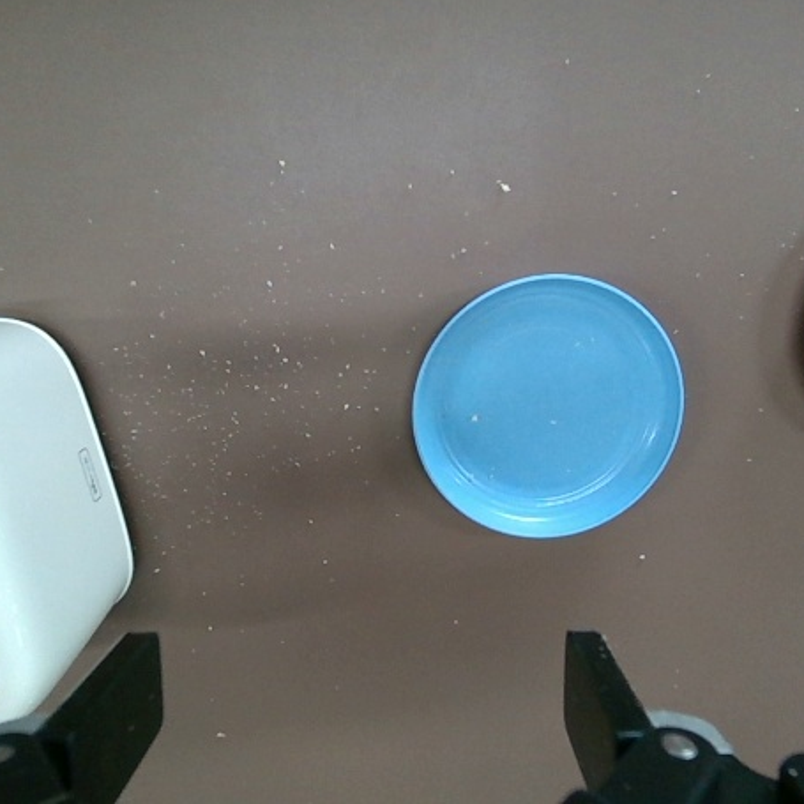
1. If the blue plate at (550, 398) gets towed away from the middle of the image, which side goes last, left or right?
left
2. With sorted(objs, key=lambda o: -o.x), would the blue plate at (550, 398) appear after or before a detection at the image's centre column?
before
